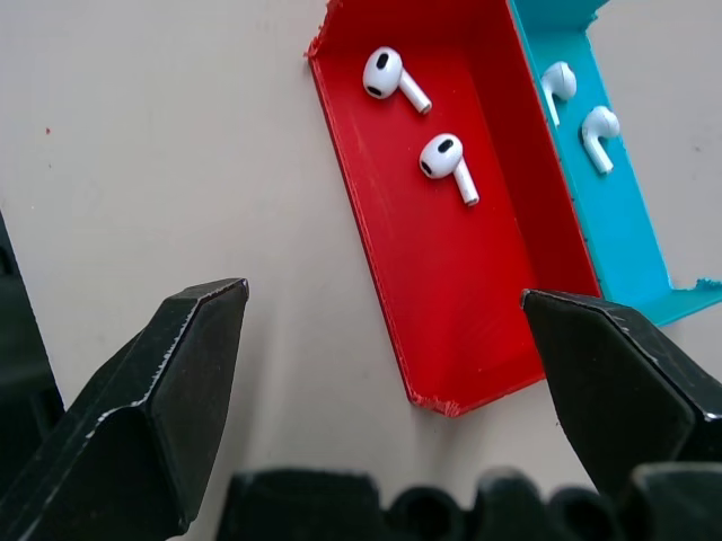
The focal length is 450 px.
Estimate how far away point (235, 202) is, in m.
0.159
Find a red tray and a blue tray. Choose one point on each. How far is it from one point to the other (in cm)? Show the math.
Red tray: pixel (452, 264), depth: about 17.8 cm
Blue tray: pixel (613, 214), depth: about 20.5 cm
Gap in the image plane: about 8.4 cm
Depth gap = 20.5 - 17.8 = 2.7 cm
Distance = sqrt(gap in the image plane^2 + depth gap^2) = sqrt(8.4^2 + 2.7^2) = 8.8 cm
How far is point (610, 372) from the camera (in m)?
0.072
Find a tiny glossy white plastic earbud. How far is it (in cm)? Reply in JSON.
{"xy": [385, 73], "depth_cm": 17.0}
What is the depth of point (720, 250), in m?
0.224
